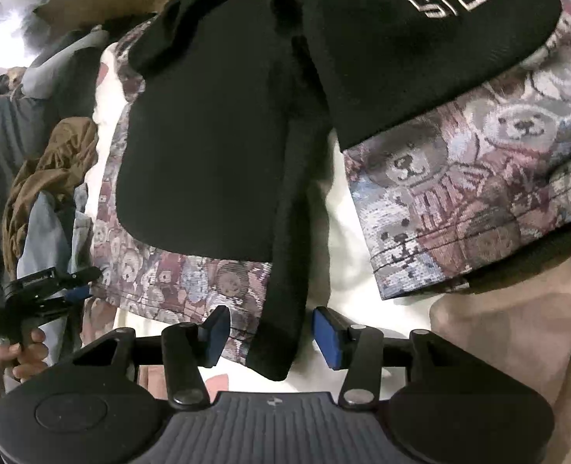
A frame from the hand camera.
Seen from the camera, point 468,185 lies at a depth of 96 mm.
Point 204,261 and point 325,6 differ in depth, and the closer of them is point 325,6.
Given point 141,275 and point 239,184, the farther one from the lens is point 141,275.
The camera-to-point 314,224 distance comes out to 163 mm.
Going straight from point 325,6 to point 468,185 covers 126 mm.
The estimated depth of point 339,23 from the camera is 127 mm.
